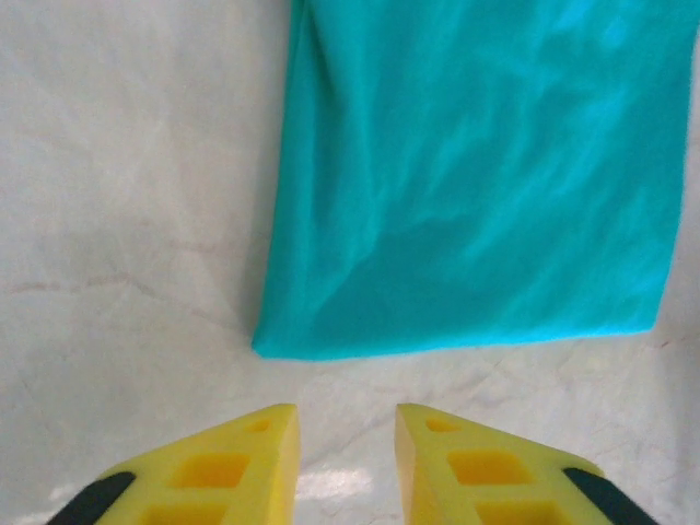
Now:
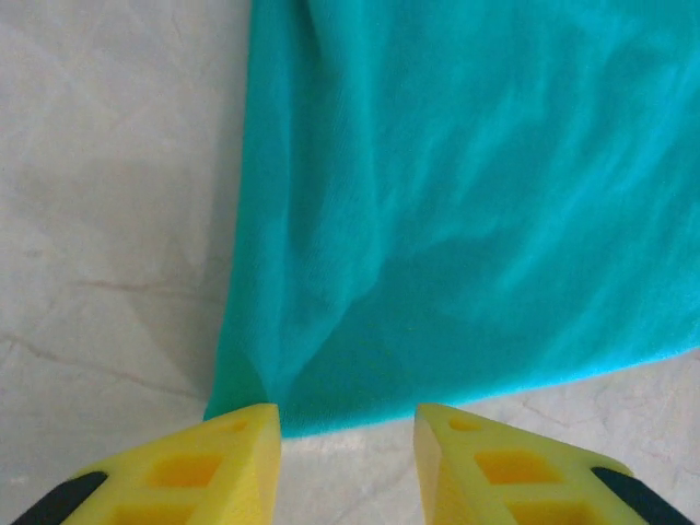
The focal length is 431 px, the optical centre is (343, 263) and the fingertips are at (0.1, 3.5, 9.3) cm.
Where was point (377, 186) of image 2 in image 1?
[373, 182]
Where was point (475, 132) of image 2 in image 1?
[439, 148]
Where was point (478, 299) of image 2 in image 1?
[449, 266]
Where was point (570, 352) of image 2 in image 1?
[523, 315]
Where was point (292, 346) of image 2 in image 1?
[315, 289]
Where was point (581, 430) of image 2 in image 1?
[546, 396]
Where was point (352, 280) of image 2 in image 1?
[356, 247]
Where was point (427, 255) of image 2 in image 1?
[409, 231]
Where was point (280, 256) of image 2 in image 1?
[306, 224]
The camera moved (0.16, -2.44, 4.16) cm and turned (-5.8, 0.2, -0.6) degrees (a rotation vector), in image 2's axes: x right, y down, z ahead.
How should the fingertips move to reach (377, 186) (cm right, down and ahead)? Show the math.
Match in image 1: (373, 182)
Lens distortion: small
Corrected for the turn = (373, 182) rotated by (5.8, -0.2, 0.6) degrees = (373, 136)
Disparity in y = 136 - 186 = -50 px
Pixels from centre = 136 - 263 = -127 px
Depth = (focal length × move down - pixels from centre × move ahead) / disparity = (431 × (-2.44) - (-127) × 4.16) / (-50) = (-1051.64 - (-528.32)) / (-50) = -523.32 / (-50) = 10.5 cm
Right of the camera = (x - centre x) × depth / focal length = (377 - 343) × 10.5 / 431 = 0.8 cm
Down from the camera = (y - centre y) × depth / focal length = (186 - 263) × 10.5 / 431 = -1.9 cm
From the fingertips = (right, down, depth) - fingertips = (0.8, -1.9, 10.5) - (0.1, 3.5, 9.3) = (0.7, -5.4, 1.2) cm
If I closed now, would that point be between the fingertips? no
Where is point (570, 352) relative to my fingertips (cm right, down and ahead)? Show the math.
Match in image 1: (523, 315)
Lens distortion: small
Corrected for the turn = (523, 315) rotated by (5.8, -0.2, 0.6) degrees = (520, 273)
Disparity in y = 273 - 352 = -79 px
Pixels from centre = 273 - 263 = 10 px
Depth = (focal length × move down - pixels from centre × move ahead) / disparity = (431 × (-2.44) - 10 × 4.16) / (-79) = (-1051.64 - 41.6) / (-79) = -1093.24 / (-79) = 13.8 cm
Right of the camera = (x - centre x) × depth / focal length = (570 - 343) × 13.8 / 431 = 7.3 cm
Down from the camera = (y - centre y) × depth / focal length = (352 - 263) × 13.8 / 431 = 2.8 cm
From the fingertips = (right, down, depth) - fingertips = (7.3, 2.8, 13.8) - (0.1, 3.5, 9.3) = (7.2, -0.7, 4.5) cm
If I closed now, would that point be between the fingertips? no
